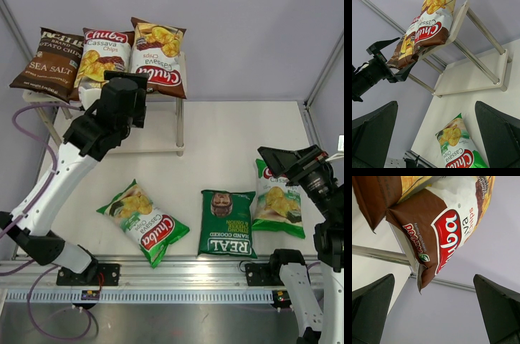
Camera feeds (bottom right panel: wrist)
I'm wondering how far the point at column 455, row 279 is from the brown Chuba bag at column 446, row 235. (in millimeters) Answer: I get 742 mm.
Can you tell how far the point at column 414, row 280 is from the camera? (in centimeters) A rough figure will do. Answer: Somewhere near 102 cm.
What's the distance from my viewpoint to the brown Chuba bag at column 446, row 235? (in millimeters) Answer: Depth: 180 mm.
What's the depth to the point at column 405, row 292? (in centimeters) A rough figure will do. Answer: I'd say 96 cm.
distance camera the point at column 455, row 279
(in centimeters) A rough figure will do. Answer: 90 cm or so.
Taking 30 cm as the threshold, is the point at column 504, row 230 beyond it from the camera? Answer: yes
